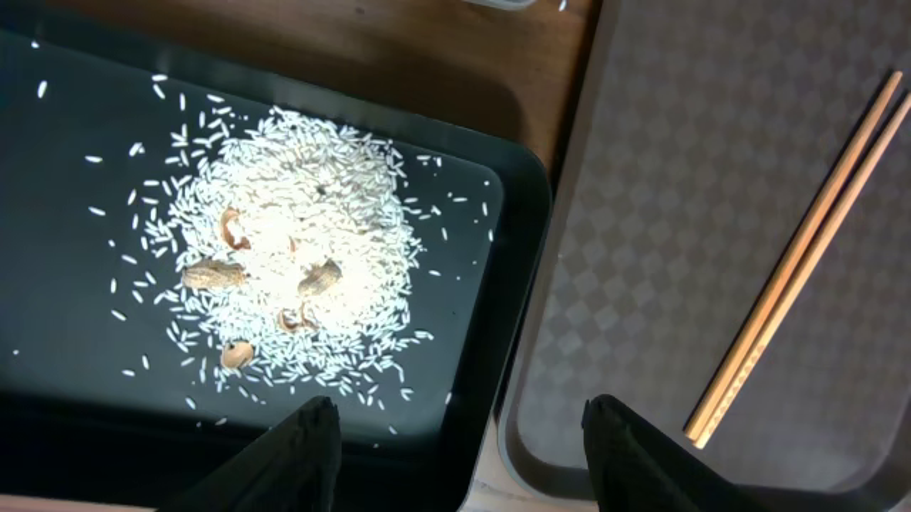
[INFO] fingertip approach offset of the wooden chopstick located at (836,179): 18.7 centimetres.
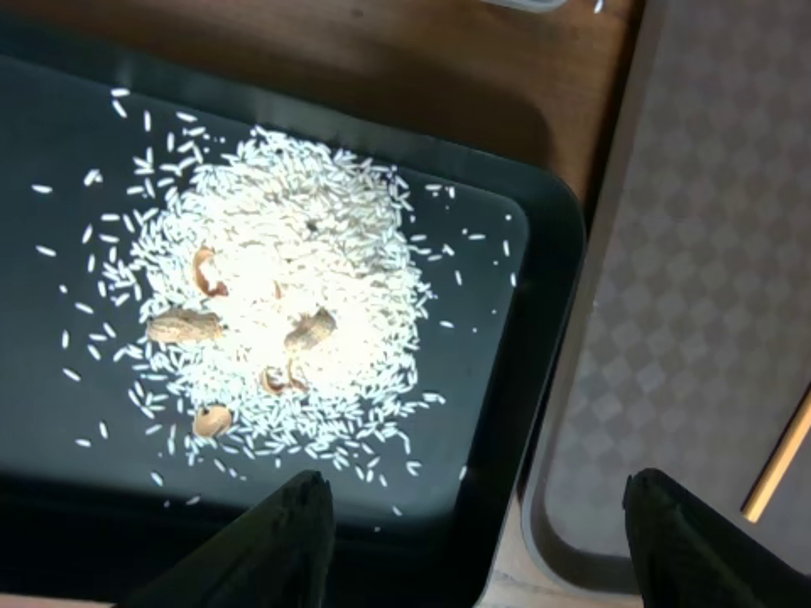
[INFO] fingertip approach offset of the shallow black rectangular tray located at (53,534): 7.8 centimetres.
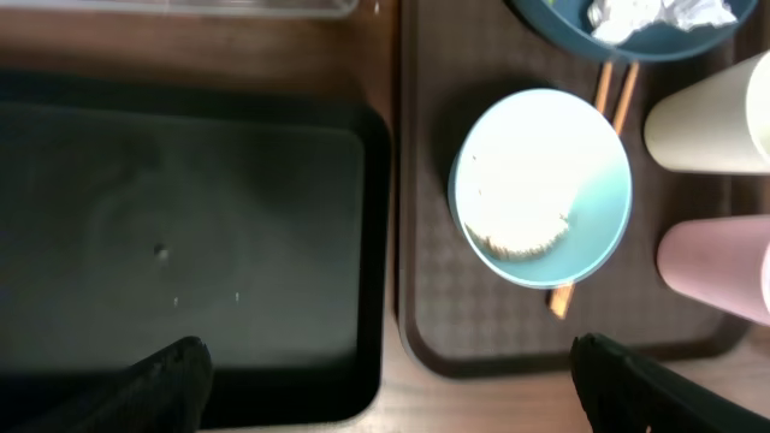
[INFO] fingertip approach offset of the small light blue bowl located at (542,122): 19.4 centimetres.
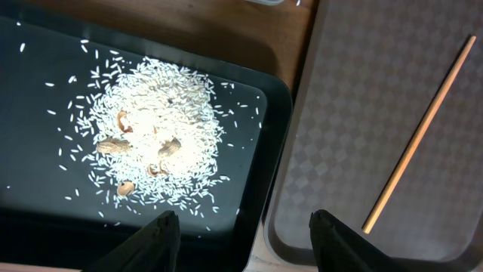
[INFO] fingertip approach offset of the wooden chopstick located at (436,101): 18.5 centimetres.
